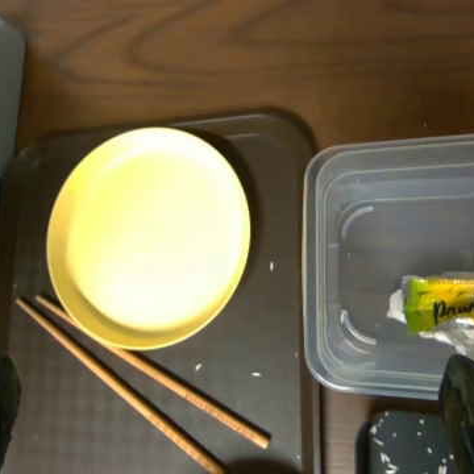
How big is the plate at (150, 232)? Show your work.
Actual span ≈ 18.7 cm
Opposite edges: (148, 128), (148, 348)
Span in pixels = 348 − 128 = 220 px
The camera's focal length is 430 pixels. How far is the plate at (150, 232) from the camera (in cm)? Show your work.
Depth = focal length × actual span ÷ span in pixels = 430 × 18.7 ÷ 220 = 36.5 cm
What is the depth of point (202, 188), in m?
0.37
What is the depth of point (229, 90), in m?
0.38
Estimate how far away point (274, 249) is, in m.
0.34
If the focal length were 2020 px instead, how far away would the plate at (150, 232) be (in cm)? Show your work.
Depth = focal length × actual span ÷ span in pixels = 2020 × 18.7 ÷ 220 = 171.7 cm
